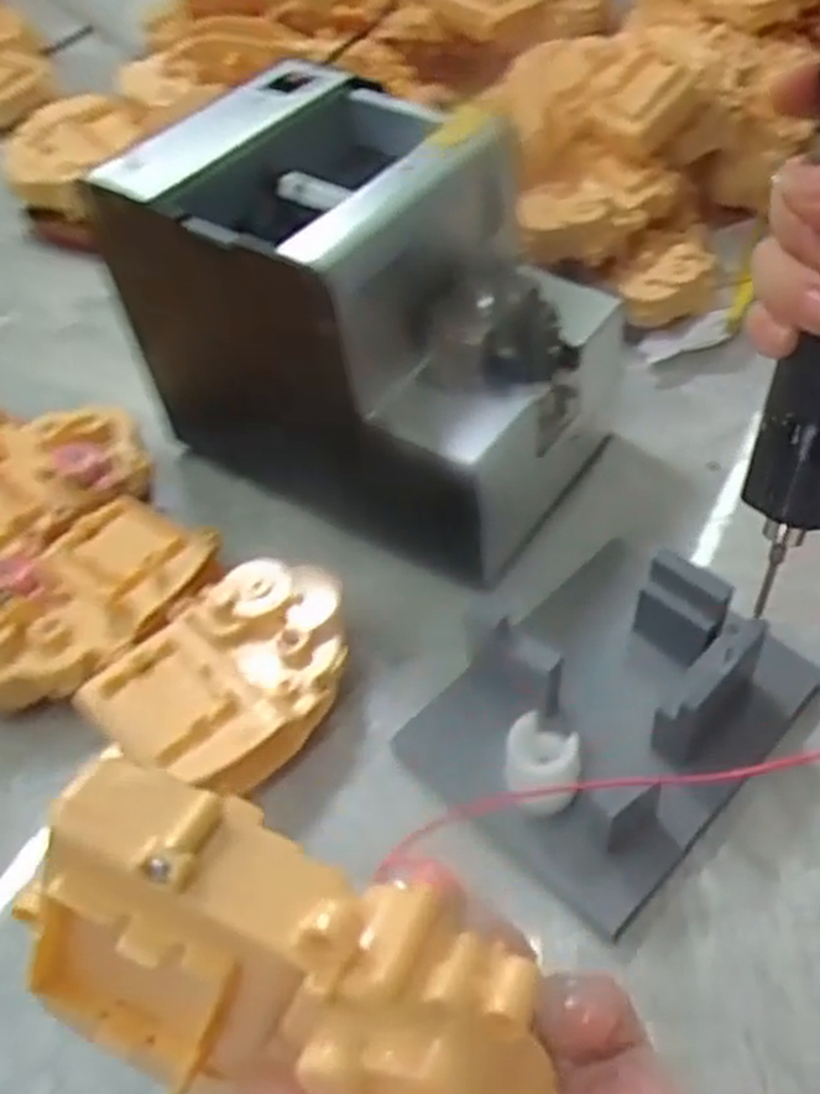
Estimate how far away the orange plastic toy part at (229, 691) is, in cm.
35.6
